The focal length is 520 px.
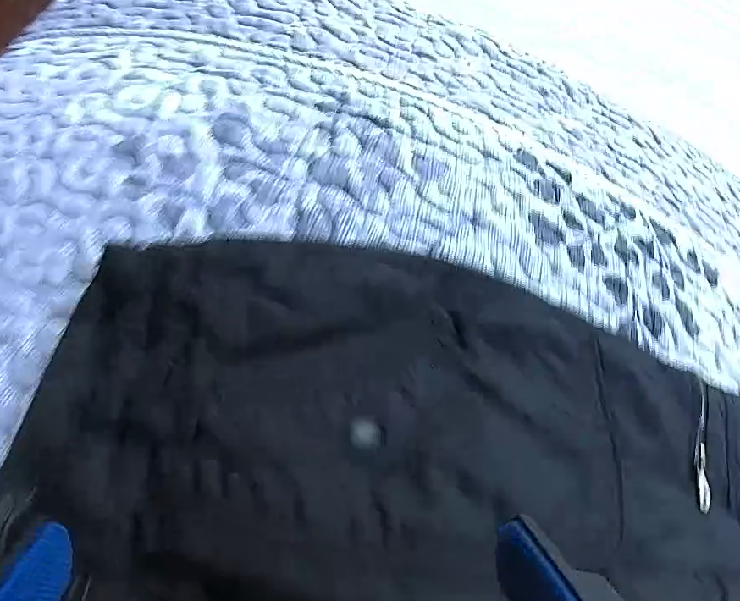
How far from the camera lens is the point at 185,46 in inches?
13.88

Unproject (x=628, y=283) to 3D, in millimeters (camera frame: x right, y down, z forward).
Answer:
(176, -17, 325)

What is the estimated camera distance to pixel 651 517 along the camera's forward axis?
24.8cm

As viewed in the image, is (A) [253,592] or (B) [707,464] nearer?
(A) [253,592]

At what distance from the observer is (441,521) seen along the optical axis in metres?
0.225

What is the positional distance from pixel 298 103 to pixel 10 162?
0.197 metres

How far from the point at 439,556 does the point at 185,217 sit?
0.221 meters

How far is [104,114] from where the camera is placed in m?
0.307

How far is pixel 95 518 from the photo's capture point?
0.191 metres

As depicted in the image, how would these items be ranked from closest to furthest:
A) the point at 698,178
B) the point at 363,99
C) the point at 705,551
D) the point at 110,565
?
the point at 110,565
the point at 705,551
the point at 363,99
the point at 698,178

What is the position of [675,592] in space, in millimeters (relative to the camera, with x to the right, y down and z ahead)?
(187, 156, 231)

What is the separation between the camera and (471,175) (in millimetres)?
334

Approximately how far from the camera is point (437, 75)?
0.382 m

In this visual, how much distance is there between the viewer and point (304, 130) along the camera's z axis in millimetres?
324

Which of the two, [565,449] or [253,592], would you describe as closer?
[253,592]

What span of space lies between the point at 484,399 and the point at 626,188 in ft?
0.769

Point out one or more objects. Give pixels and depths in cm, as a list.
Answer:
- grey-white patterned quilt (196, 120): 31.3 cm

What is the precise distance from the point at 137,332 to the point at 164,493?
82 millimetres
